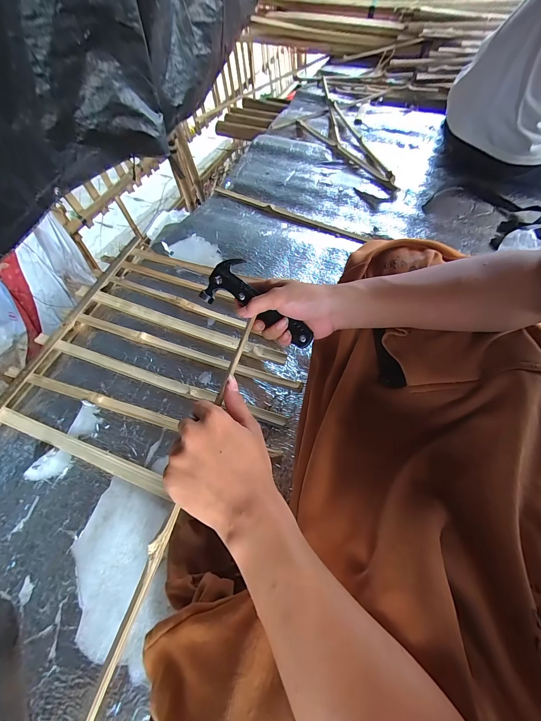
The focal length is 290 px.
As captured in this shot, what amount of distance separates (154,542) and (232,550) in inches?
2.71

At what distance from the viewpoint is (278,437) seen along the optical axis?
50.8cm

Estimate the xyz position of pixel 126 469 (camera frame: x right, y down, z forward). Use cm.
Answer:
(-22.3, 16.9, 45.5)

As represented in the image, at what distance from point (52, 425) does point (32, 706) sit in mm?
340

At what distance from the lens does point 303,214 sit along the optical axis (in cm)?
81.6

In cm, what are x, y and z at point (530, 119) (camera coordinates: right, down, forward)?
(59.6, -55.3, 67.3)

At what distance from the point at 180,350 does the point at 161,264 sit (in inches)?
10.23

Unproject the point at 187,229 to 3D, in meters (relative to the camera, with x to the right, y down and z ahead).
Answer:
(-0.219, -0.345, 0.774)

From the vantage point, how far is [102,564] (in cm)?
38.8

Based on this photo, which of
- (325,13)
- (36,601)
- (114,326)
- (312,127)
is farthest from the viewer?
(325,13)

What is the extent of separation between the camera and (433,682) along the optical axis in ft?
0.632

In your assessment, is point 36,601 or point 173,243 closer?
point 36,601

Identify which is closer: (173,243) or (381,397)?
(381,397)

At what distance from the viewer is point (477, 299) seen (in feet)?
1.085

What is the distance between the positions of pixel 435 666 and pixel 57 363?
68.6 cm

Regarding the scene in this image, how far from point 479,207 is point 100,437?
1.035 meters

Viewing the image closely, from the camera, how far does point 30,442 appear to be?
48.7cm

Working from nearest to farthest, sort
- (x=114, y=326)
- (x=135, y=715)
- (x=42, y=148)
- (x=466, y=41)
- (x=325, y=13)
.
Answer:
(x=135, y=715) < (x=114, y=326) < (x=42, y=148) < (x=466, y=41) < (x=325, y=13)

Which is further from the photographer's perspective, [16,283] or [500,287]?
[16,283]

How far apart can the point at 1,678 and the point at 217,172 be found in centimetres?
208.1

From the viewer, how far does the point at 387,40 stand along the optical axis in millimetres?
1249

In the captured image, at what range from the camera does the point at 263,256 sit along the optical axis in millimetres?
703

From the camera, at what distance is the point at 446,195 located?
2.618ft
